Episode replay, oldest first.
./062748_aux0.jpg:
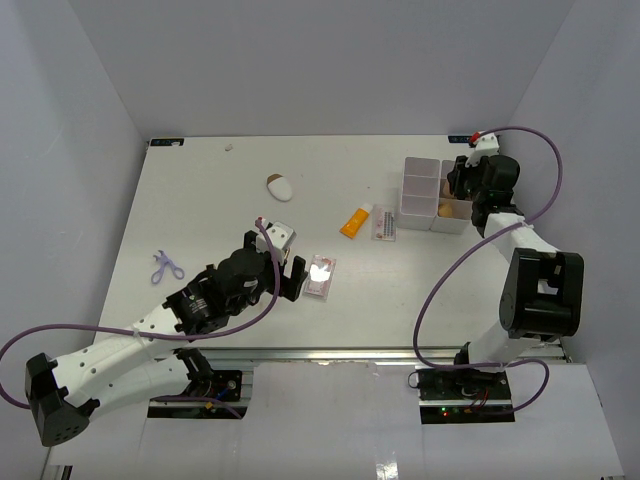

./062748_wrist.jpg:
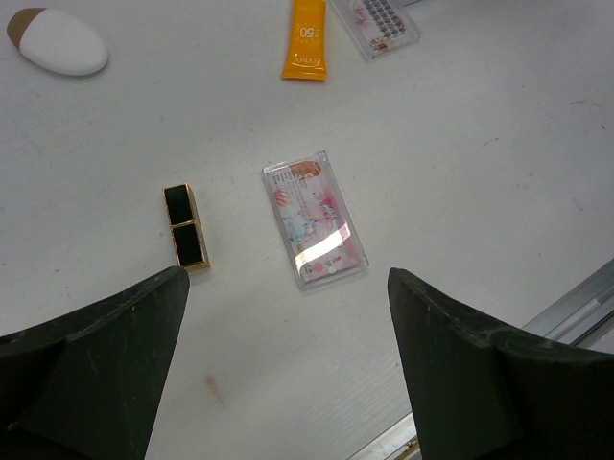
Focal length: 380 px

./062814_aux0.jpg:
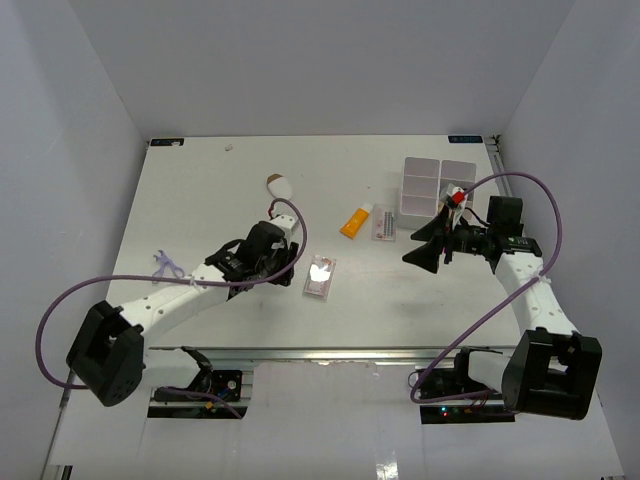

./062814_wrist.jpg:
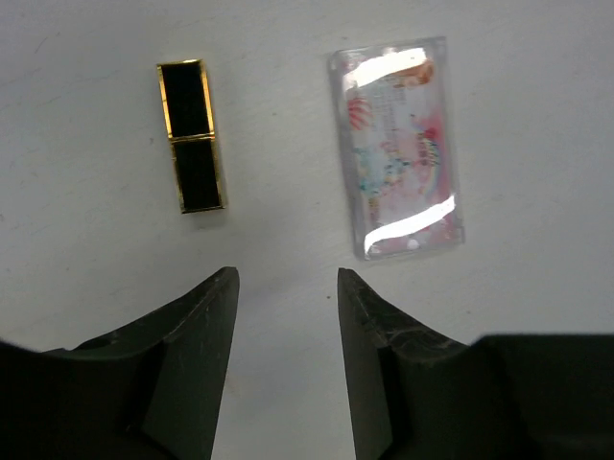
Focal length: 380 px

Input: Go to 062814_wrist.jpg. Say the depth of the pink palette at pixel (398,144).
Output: Approx. 21 centimeters.
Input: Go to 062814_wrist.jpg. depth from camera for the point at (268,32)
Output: Approx. 20 centimeters.
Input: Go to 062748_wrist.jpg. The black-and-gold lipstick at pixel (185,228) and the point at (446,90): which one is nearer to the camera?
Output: The black-and-gold lipstick at pixel (185,228).
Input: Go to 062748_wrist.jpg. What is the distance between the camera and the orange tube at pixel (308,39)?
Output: Approx. 38 centimeters.
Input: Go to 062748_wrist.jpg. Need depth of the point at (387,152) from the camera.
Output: Approx. 37 centimeters.
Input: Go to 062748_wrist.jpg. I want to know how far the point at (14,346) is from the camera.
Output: Approx. 7 centimeters.
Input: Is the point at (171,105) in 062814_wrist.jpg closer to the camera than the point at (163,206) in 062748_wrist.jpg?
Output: Yes.
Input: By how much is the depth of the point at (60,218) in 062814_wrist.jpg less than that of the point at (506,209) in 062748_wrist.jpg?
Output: 15 centimeters.
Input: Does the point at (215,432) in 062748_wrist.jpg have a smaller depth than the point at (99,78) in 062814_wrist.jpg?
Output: No.
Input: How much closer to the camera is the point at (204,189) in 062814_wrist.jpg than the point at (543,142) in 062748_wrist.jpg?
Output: 19 centimeters.
